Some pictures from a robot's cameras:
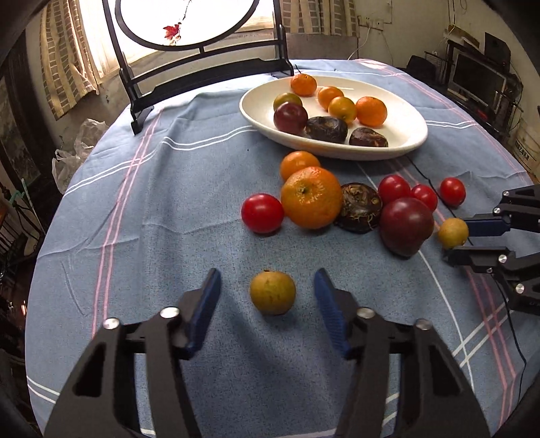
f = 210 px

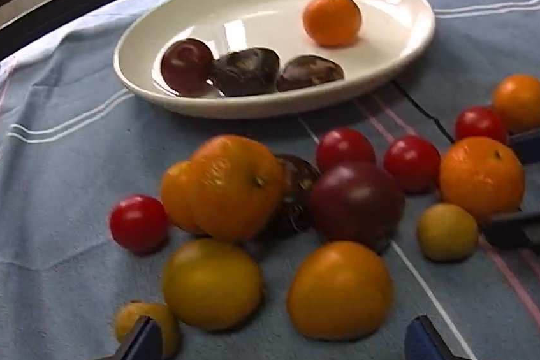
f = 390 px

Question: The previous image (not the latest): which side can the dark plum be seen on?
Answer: right

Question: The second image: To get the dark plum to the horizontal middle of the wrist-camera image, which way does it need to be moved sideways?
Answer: right

